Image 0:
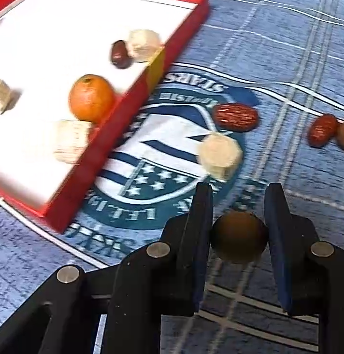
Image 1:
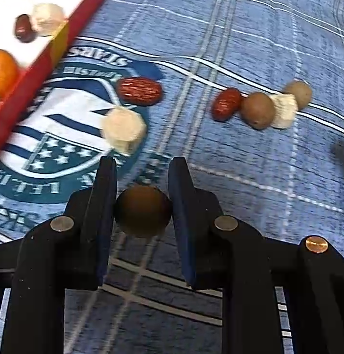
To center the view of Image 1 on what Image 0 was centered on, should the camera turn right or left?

left

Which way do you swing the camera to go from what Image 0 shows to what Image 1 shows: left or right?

right

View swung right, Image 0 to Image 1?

yes

